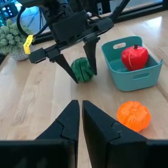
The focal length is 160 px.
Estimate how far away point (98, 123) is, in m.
0.072
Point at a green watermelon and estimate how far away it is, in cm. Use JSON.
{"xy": [83, 70], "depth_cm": 36.9}
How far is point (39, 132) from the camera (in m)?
0.324
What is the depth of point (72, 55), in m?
0.553
